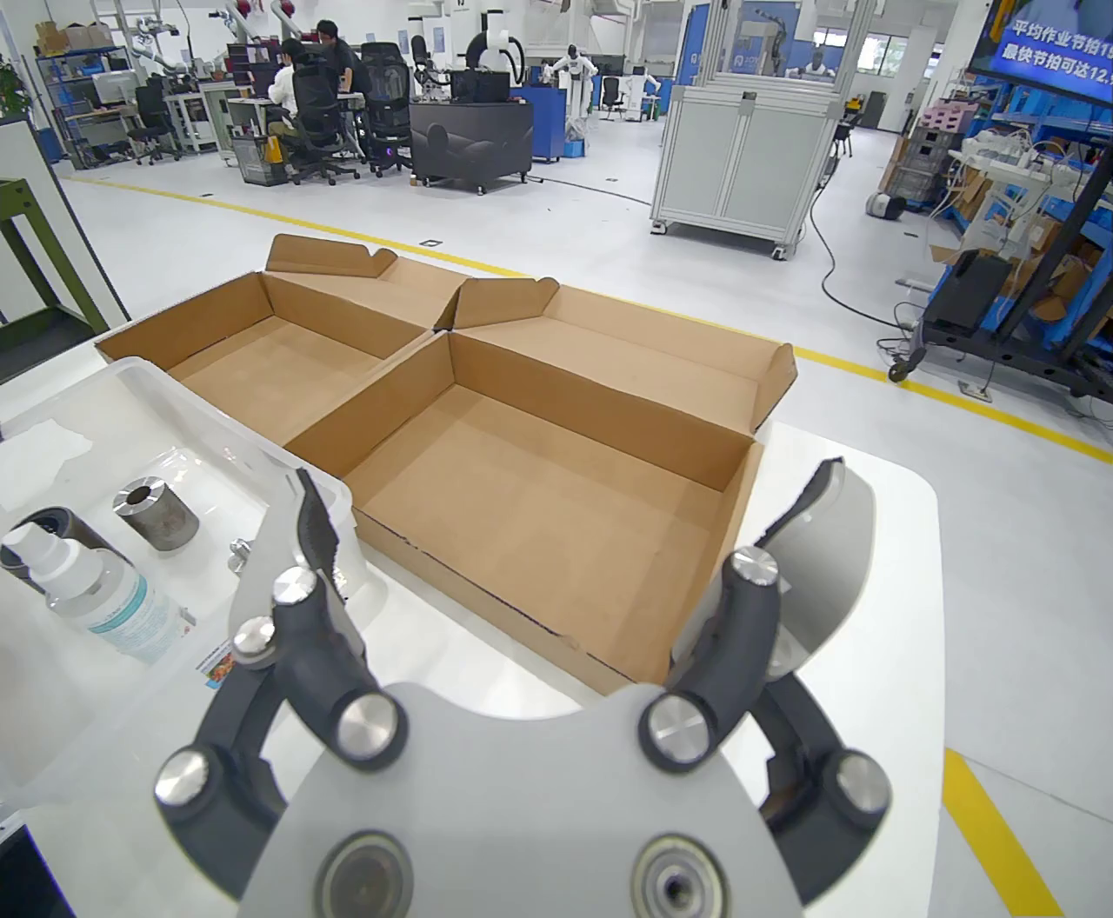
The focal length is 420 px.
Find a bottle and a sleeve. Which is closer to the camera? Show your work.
Bottle: at (96, 593), depth ≈ 22.0 cm
Sleeve: at (156, 513), depth ≈ 31.0 cm
Compare the depths: 22.0 < 31.0
Closer: bottle
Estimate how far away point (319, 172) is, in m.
4.207
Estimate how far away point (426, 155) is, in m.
3.696
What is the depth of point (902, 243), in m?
2.967
